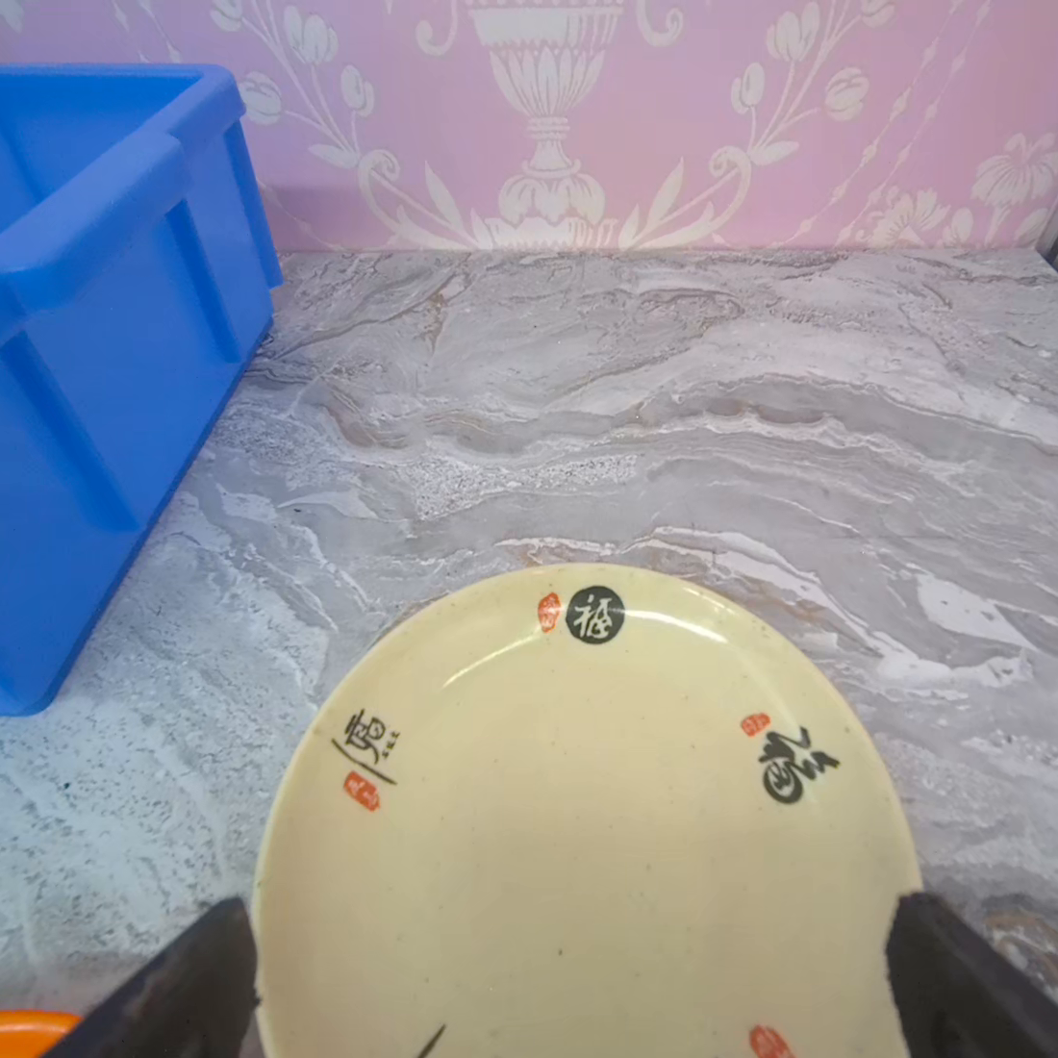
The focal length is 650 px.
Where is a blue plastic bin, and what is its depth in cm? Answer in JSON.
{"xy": [28, 266], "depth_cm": 15.9}
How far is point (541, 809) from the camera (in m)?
0.175
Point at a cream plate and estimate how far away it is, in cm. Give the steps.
Pixel: (586, 871)
Opposite edges: (260, 859), (915, 859)
Apparent size = 915 - 260 = 655 px
Real size: about 15.2 cm
Distance from the camera = focal length * real size / apparent size = 650 * 15.2 / 655 = 15.1 cm
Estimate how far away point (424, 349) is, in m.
0.313
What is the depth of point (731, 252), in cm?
37.8
